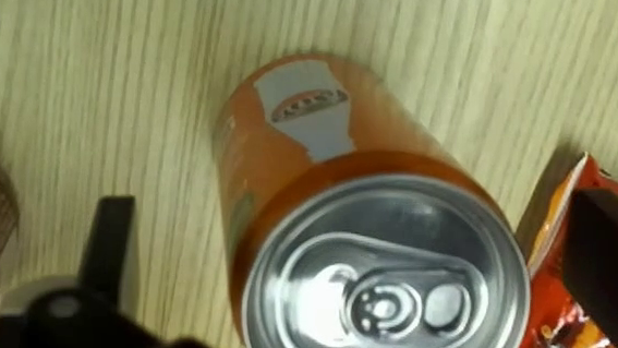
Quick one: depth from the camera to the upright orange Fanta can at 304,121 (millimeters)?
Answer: 176 mm.
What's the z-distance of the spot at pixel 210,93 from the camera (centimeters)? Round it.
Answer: 24 cm.
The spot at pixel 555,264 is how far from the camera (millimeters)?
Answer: 257 mm.
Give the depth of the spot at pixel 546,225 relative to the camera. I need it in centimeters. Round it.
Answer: 26 cm.
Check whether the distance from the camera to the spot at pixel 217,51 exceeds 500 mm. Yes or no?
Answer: No.
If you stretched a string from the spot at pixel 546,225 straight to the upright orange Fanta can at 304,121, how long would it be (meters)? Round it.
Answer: 0.11 m.
